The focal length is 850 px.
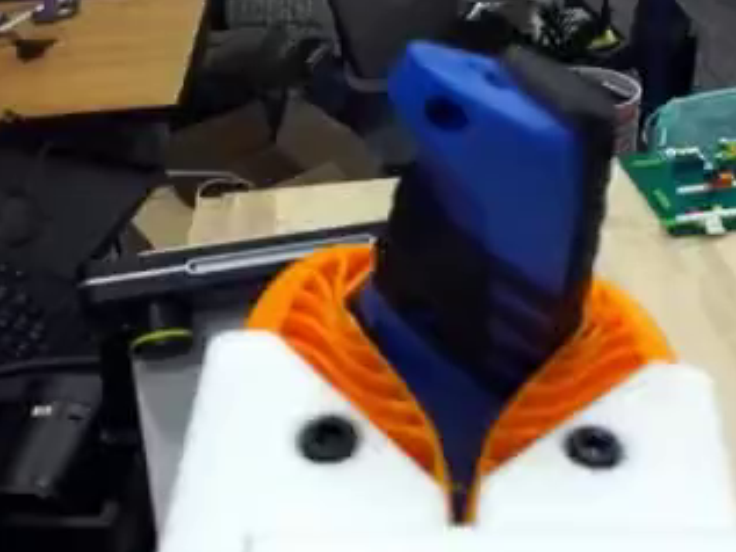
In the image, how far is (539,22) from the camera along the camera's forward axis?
271.6 centimetres

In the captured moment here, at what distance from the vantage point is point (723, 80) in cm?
313.3

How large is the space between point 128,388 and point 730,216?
0.65 m

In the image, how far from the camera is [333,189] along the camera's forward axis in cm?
90.9

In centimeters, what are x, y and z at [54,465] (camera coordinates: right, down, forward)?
(-12.2, 7.3, 35.0)

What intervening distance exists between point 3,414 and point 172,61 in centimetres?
122.8

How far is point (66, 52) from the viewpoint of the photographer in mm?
1589

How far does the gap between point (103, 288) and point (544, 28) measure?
8.608 feet

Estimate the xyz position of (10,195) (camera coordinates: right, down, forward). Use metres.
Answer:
(-0.353, -0.081, 0.872)

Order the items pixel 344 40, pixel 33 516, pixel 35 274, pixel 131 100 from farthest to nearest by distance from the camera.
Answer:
pixel 344 40, pixel 131 100, pixel 35 274, pixel 33 516

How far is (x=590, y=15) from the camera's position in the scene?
109.22 inches

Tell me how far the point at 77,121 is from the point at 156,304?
3.921 ft

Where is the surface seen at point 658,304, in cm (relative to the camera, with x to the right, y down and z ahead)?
(24.6, 2.5, 70.7)

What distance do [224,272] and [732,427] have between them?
17.73 inches

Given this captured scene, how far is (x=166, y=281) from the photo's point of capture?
272 millimetres

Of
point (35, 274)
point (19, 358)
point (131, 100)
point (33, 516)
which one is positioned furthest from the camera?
point (131, 100)

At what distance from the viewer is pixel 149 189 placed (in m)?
0.84

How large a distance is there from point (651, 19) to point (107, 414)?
2.28m

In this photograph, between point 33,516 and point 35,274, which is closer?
point 33,516

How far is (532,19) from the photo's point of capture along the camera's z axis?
275.3 cm

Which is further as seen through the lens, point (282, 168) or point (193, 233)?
point (282, 168)

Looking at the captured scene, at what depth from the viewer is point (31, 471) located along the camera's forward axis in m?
0.35
